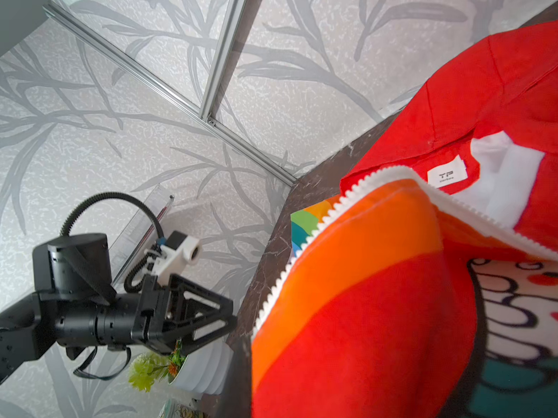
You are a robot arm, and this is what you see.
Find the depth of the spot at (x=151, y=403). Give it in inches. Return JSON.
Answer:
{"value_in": 23.5}
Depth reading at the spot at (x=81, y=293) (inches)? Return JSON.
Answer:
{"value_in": 9.6}
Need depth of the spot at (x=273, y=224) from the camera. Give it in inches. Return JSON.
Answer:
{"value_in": 34.8}
